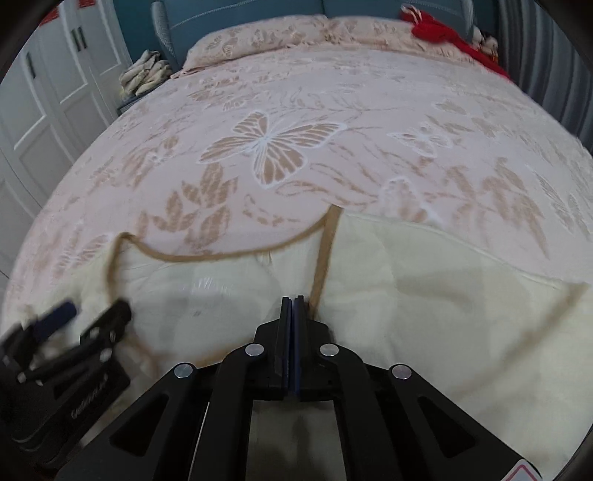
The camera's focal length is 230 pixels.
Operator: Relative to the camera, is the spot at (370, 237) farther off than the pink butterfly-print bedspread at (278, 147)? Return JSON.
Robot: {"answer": false}
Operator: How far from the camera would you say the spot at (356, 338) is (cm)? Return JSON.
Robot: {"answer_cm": 10.9}
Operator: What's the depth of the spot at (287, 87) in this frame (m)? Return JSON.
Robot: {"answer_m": 0.330}
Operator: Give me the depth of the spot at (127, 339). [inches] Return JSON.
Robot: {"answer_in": 4.7}
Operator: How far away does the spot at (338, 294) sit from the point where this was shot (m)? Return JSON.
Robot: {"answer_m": 0.123}
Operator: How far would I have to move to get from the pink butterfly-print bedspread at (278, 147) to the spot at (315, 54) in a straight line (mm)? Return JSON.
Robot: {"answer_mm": 613}
